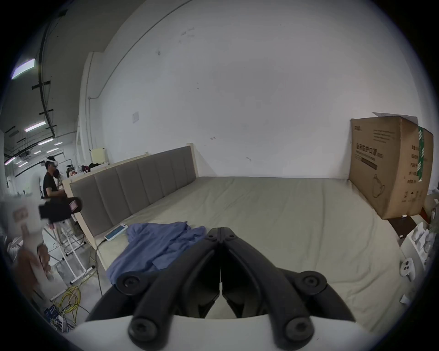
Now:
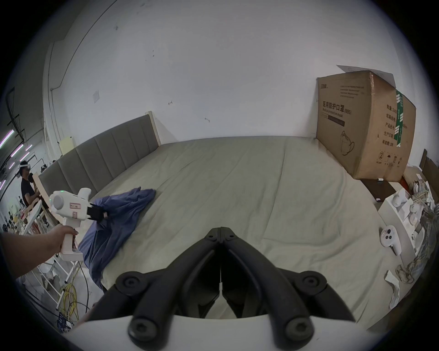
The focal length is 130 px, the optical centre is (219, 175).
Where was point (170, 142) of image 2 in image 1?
[209, 176]
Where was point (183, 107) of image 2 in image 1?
[225, 144]
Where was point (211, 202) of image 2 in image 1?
[265, 247]
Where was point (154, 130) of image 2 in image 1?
[194, 162]
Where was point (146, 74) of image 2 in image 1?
[190, 105]
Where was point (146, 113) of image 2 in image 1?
[188, 144]
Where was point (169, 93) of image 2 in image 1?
[212, 128]
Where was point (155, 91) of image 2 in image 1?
[198, 123]
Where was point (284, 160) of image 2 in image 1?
[325, 205]
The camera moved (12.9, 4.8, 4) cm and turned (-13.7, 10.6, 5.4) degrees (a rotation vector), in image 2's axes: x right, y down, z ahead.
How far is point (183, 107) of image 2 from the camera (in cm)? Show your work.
Match in image 1: (225, 144)
Lens distortion: too large to triangulate
Depth ~ 103.4 cm
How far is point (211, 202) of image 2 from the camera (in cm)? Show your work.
Match in image 1: (265, 247)
Lens distortion: too large to triangulate
Depth ~ 43.8 cm
